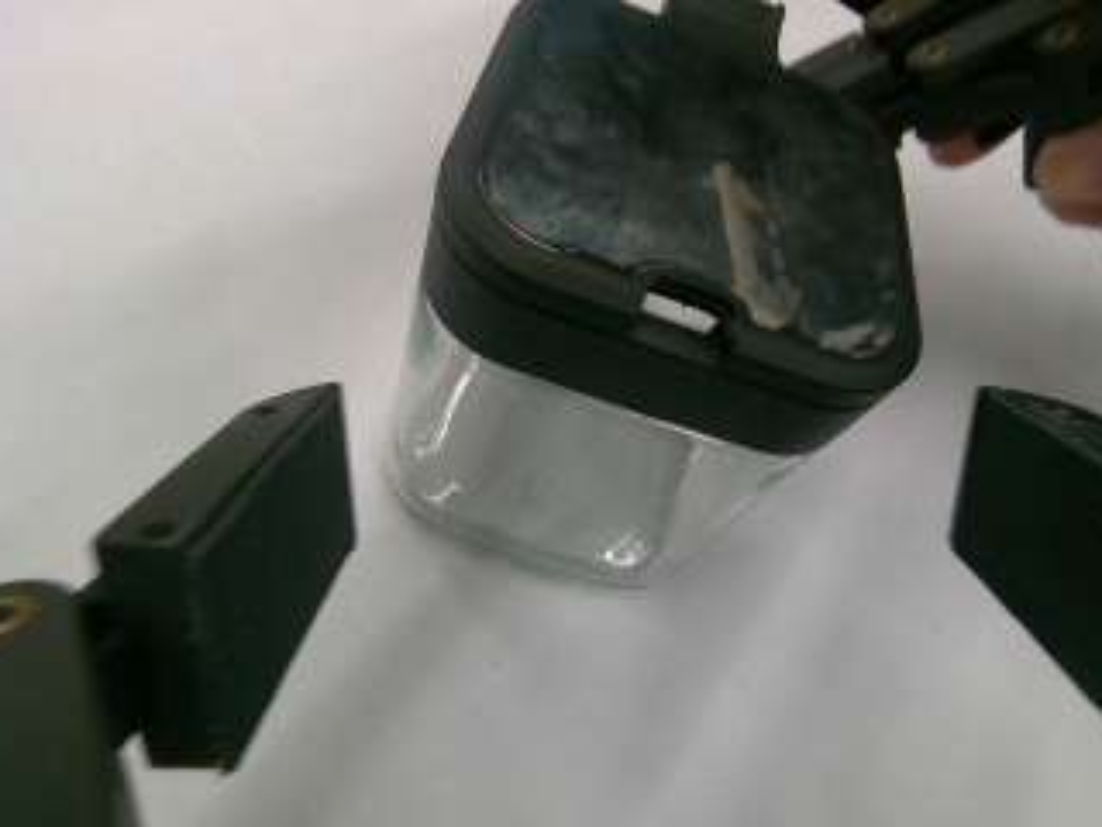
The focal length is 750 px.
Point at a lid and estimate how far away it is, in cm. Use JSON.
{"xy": [673, 198], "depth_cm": 11.0}
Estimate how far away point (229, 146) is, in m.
0.20
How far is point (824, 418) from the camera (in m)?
0.10
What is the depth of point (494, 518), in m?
0.15
